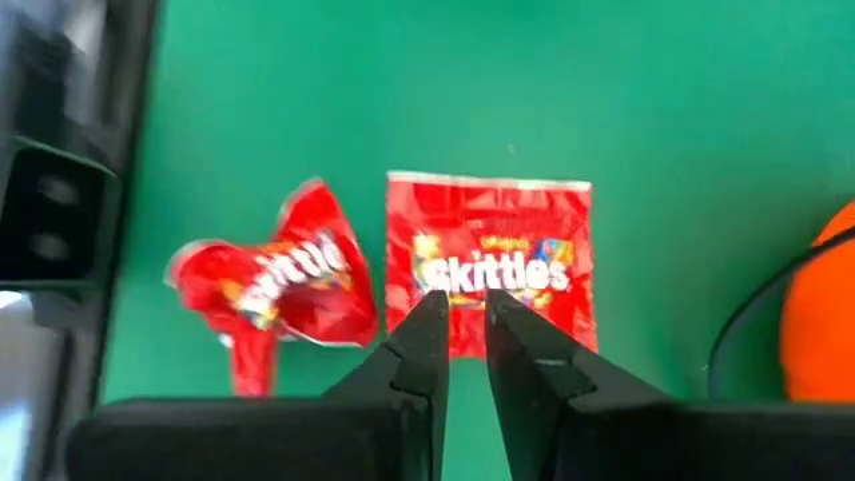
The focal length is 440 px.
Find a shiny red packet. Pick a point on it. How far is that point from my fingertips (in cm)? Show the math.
Where the fingertips would meet: at (467, 312), depth ≈ 10.9 cm
Shiny red packet: at (283, 289), depth ≈ 13.9 cm
Ahead = object depth − fingertip depth = 13.9 − 10.9 = 3.0 cm
Right of the fingertips ≈ -5.6 cm
Down from the fingertips ≈ -0.2 cm
Total distance = √(ahead² + right² + down²) = √(3.0² + (-5.6)² + (-0.2)²) = 6.4 cm
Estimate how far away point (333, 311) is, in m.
0.149
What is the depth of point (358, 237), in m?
0.172
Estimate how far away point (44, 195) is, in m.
0.129
